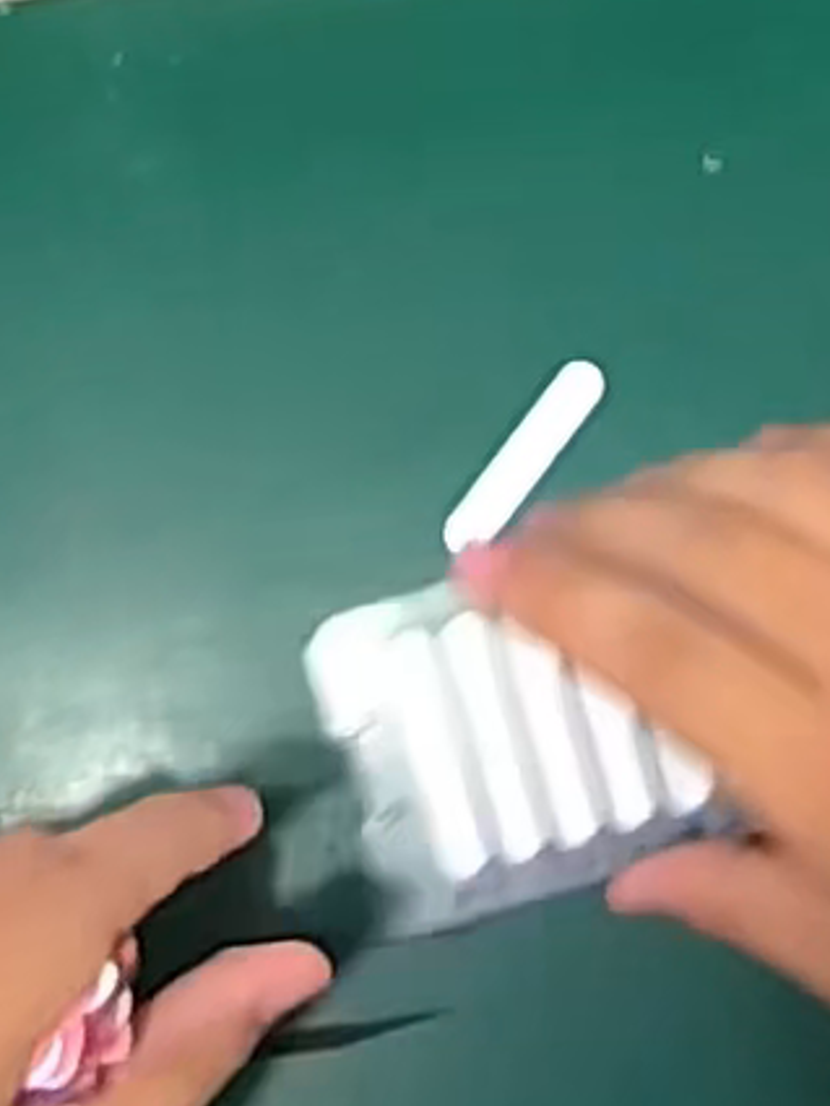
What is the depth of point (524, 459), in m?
0.397
